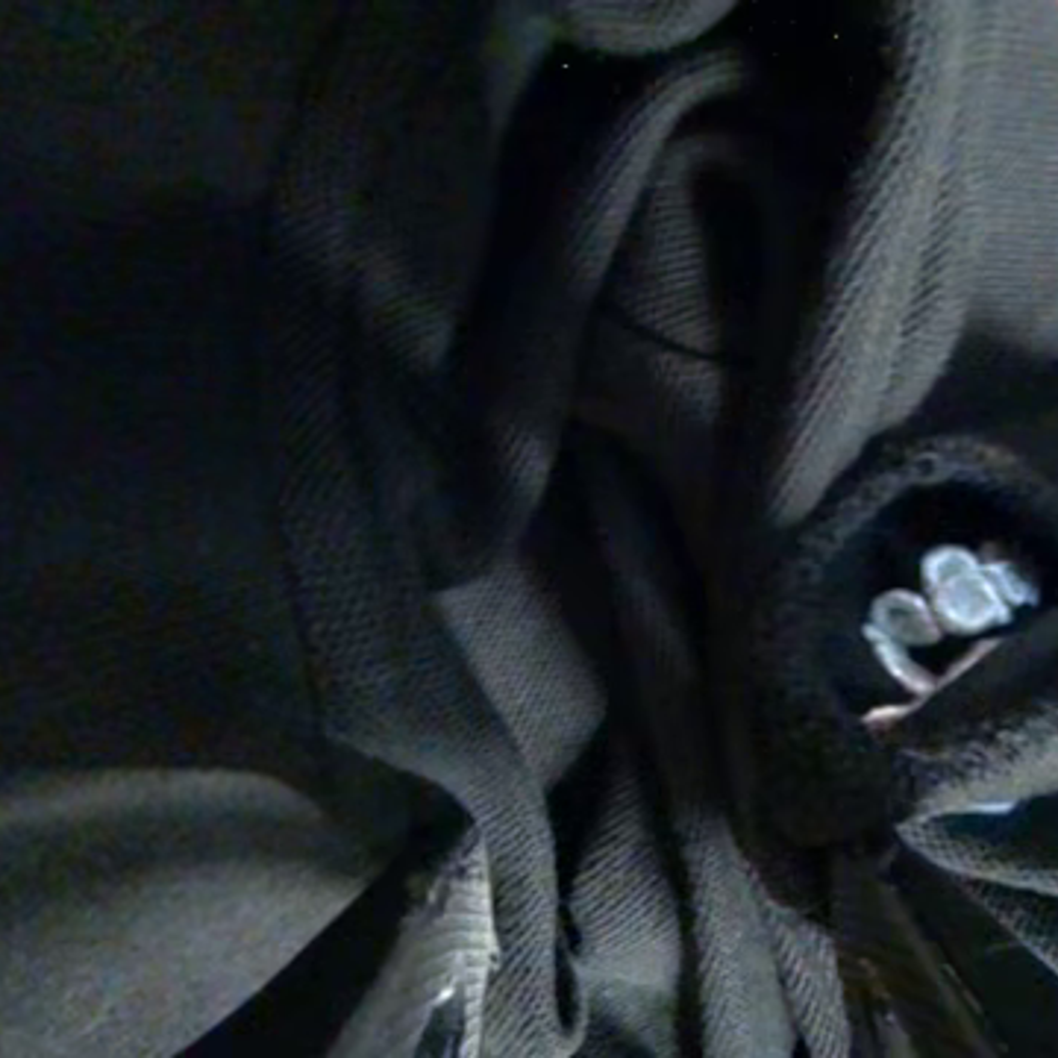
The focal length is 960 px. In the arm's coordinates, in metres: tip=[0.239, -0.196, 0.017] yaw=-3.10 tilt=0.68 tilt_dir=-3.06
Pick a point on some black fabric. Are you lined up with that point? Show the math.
Black fabric: at (383, 371)
Spot straight below the gripper: (559, 782)
Error right in the image ≈ -0.012 m
Error up in the image ≈ 0.047 m
Image right, in the arm's axes = (cos(yaw), sin(yaw)) = (cos(-3.10), sin(-3.10)) = (-0.999, -0.042)
Image up, in the arm's axes = (-sin(yaw), cos(yaw)) = (0.042, -0.999)
Move = error right × image right + error up × image up = -0.012 × (-0.999, -0.042) + 0.047 × (0.042, -0.999) = (0.014, -0.046) m
Goal = tip + move = (0.239, -0.196) + (0.014, -0.046) = (0.253, -0.242) m
Length of the move = √(0.014² + (-0.046)²) = 0.048 m
Lined up (within 0.02 m)? 0.048 ≥ 0.02, so no
